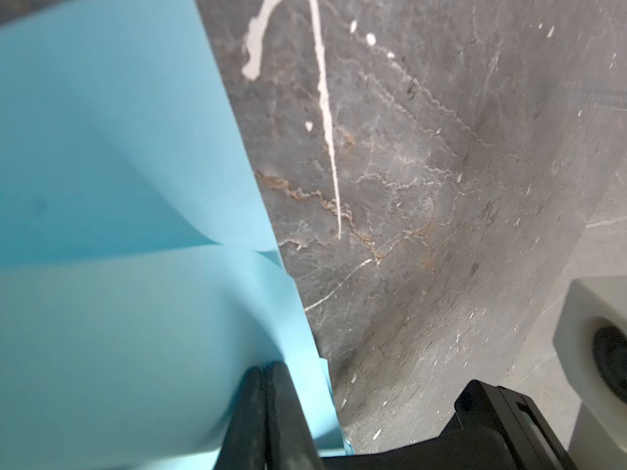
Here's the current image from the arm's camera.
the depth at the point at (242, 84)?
5.7 centimetres
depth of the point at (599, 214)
68.8 centimetres
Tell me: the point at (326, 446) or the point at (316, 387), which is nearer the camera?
the point at (316, 387)
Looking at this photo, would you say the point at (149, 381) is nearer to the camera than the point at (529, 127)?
yes
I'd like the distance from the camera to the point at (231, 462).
6.5 centimetres
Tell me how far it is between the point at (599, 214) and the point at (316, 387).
77.2 centimetres
